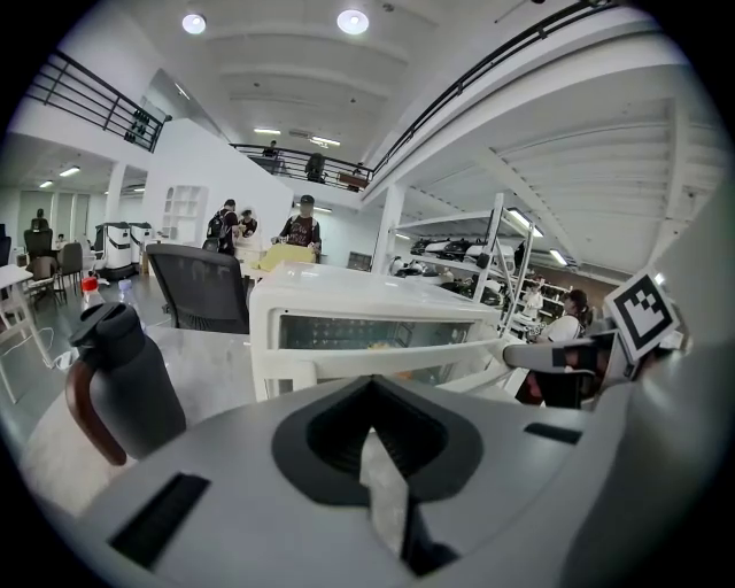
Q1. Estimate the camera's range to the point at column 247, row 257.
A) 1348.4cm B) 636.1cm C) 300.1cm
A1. C) 300.1cm

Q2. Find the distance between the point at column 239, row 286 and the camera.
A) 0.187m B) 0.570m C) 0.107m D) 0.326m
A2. B) 0.570m

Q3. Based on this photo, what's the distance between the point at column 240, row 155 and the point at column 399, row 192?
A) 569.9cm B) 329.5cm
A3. B) 329.5cm

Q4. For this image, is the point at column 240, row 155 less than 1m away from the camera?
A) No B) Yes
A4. A) No

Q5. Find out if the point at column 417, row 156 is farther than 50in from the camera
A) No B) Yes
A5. B) Yes

